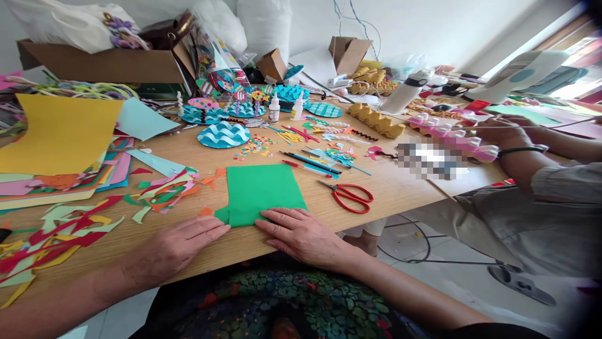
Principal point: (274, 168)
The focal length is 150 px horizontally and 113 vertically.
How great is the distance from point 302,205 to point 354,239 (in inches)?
32.26

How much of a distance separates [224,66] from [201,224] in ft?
2.093

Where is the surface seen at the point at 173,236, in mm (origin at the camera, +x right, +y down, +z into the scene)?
(-120, 107, 175)

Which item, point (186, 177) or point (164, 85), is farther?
point (164, 85)

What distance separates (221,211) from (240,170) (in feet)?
0.391

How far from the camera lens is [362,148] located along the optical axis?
0.427 meters

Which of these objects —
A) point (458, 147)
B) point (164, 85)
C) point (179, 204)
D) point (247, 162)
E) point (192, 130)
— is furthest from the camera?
point (458, 147)

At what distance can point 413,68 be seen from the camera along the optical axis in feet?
2.860

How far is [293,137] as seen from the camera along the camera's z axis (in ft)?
1.424

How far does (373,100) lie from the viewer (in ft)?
2.263

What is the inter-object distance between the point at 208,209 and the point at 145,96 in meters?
0.581

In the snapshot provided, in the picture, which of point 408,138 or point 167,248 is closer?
point 167,248

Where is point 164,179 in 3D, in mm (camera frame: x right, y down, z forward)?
(-220, 29, 295)

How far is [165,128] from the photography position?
1.299ft

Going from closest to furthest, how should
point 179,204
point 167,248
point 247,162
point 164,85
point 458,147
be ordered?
point 167,248 → point 179,204 → point 247,162 → point 164,85 → point 458,147

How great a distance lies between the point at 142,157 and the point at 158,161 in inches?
1.54

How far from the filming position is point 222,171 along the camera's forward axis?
325mm

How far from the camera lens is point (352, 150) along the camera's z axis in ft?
1.370

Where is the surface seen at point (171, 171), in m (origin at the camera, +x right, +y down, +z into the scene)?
(-0.217, 0.009, 0.309)

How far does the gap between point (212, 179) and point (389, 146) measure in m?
0.509

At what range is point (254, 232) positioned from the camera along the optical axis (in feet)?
0.779

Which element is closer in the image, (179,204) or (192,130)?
(179,204)

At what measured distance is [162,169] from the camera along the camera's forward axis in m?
0.314
